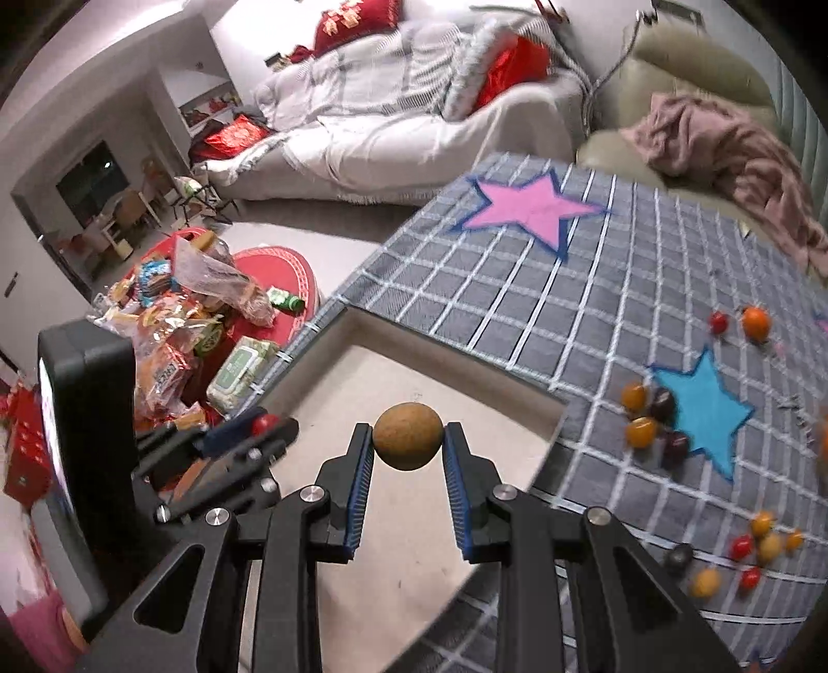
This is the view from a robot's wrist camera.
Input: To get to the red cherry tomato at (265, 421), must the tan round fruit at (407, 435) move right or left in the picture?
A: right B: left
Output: B: left
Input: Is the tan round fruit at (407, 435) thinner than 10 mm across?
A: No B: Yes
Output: A: No
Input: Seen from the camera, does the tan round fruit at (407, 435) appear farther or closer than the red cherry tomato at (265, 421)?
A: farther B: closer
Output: B: closer
